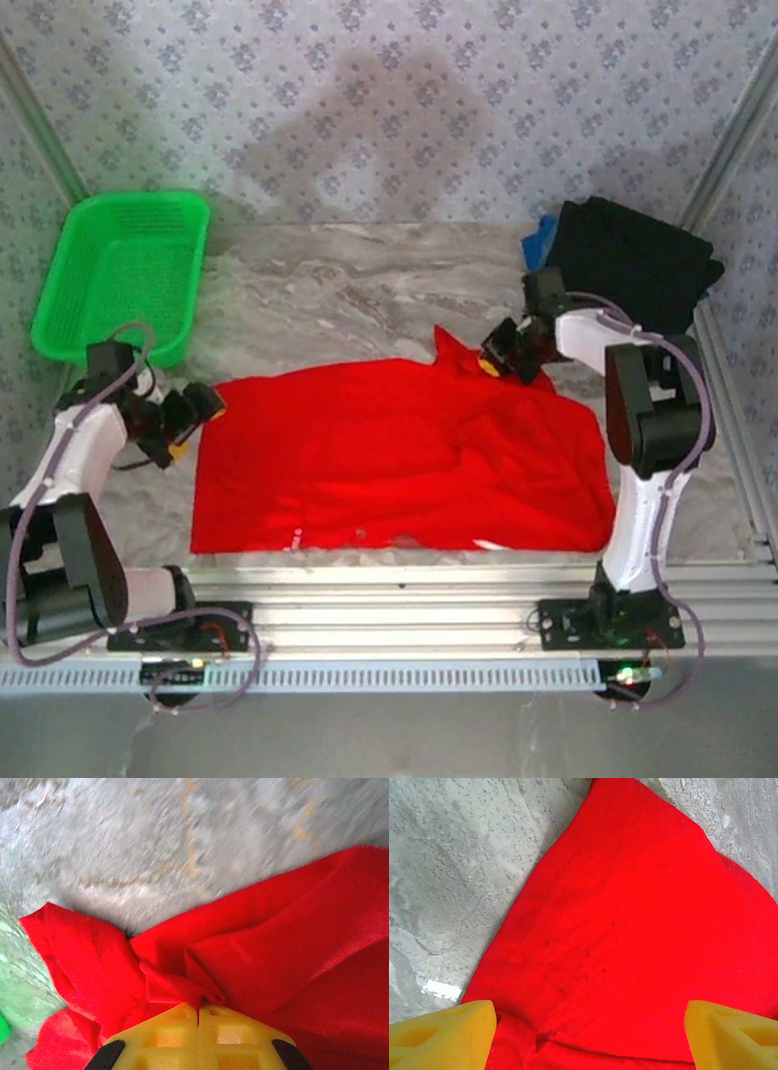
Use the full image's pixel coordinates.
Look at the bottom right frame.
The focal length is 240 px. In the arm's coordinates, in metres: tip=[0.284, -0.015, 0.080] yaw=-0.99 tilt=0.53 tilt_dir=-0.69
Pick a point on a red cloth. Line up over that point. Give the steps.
Red cloth: pixel (632, 930)
Spot straight below the gripper: (537, 953)
Gap right in the image: about 0.074 m
Gap up in the image: about 0.004 m
Image right, in the arm's axes = (cos(yaw), sin(yaw)) = (cos(-0.99), sin(-0.99)) = (0.549, -0.836)
Image up, in the arm's axes = (-sin(yaw), cos(yaw)) = (0.836, 0.549)
Move = gap right * image right + gap up * image up = 0.074 * (0.549, -0.836) + 0.004 * (0.836, 0.549) = (0.044, -0.060) m
Goal = tip + move = (0.284, -0.015) + (0.044, -0.060) = (0.328, -0.075) m
Length of the move = sqrt(0.044^2 + (-0.060)^2) = 0.074 m
Lined up already (within 0.02 m)? 0.074 >= 0.02, so no
